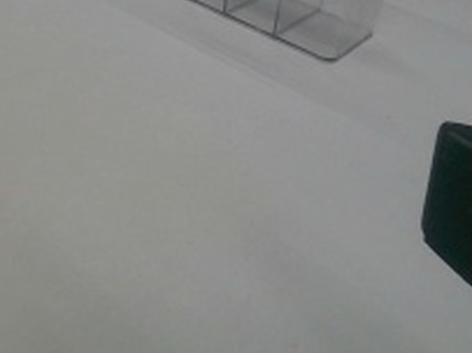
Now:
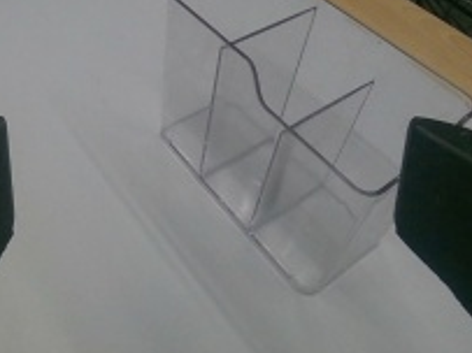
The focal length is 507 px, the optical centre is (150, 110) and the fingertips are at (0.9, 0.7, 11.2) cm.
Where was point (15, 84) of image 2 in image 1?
out of view
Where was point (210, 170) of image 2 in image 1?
[234, 7]
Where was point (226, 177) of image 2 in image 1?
[248, 12]
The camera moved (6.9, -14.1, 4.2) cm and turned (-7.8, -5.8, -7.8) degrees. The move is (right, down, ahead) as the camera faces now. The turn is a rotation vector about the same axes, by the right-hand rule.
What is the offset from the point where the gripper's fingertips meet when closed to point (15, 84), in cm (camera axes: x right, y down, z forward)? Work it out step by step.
In image 1: out of view, so can't triangulate
Depth by eye ~ 33.5 cm
Right of the camera = (x - centre x) * depth / focal length = (15 - 150) * 33.5 / 507 = -8.9 cm
Down from the camera = (y - centre y) * depth / focal length = (84 - 110) * 33.5 / 507 = -1.7 cm
From the fingertips = (right, down, depth) - fingertips = (-8.9, -1.7, 33.5) - (0.9, 0.7, 11.2) = (-9.8, -2.4, 22.3) cm
Would the fingertips close on that exact spot? no
